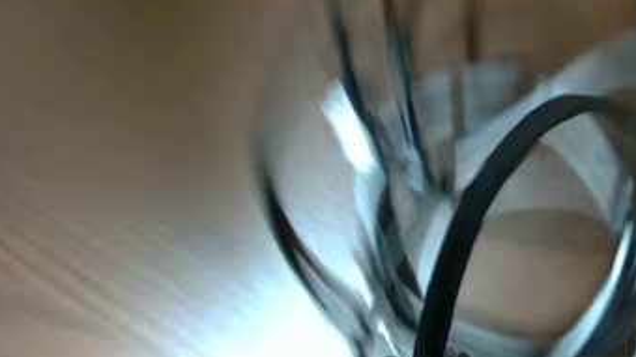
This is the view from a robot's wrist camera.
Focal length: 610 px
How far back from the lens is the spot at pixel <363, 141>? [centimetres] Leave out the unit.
24.8
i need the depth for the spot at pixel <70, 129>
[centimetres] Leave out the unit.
28.3
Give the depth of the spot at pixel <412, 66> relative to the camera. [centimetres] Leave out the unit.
23.8
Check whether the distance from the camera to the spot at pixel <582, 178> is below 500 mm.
yes
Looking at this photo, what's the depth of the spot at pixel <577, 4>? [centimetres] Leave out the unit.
21.7
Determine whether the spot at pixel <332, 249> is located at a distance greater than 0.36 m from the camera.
no
